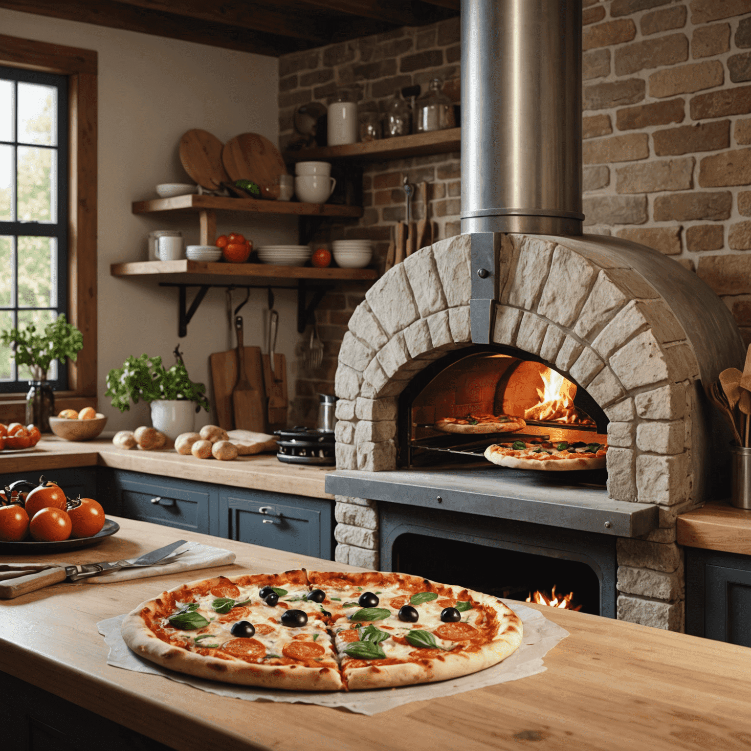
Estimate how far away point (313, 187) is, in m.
4.793
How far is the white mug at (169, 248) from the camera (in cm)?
449.2
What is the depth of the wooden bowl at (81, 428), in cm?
429.7
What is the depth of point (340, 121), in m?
4.727
